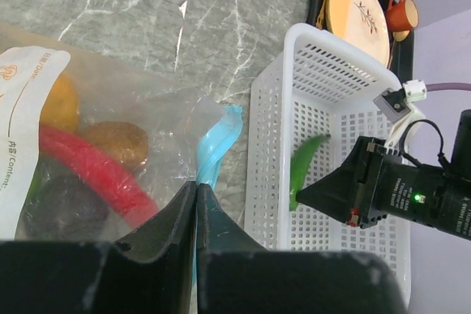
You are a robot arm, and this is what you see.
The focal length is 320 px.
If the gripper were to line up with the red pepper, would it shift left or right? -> left
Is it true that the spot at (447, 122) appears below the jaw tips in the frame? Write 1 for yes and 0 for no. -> 0
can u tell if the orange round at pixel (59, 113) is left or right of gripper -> left
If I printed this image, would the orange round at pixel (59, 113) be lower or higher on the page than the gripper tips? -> higher
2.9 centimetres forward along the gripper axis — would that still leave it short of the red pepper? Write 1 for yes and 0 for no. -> 1
